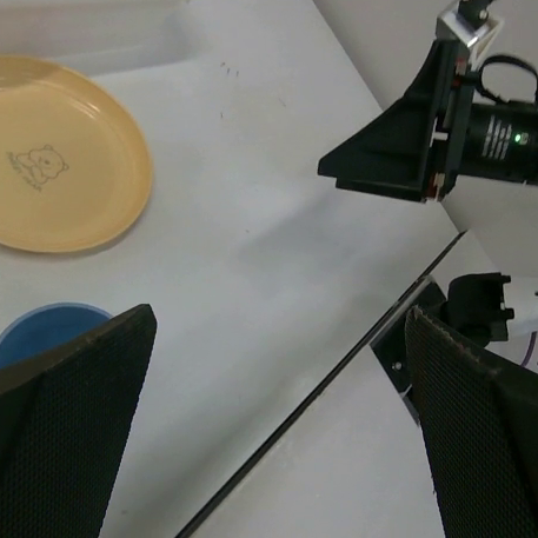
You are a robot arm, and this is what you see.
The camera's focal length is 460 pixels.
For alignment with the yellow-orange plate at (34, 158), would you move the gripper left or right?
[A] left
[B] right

[A] left

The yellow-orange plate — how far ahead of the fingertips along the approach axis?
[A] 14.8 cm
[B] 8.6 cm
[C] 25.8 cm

[C] 25.8 cm

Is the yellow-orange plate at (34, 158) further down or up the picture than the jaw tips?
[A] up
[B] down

[A] up

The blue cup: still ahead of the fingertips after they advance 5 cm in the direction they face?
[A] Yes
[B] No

[A] Yes

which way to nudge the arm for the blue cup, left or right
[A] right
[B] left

[B] left

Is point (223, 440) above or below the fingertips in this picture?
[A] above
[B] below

[B] below

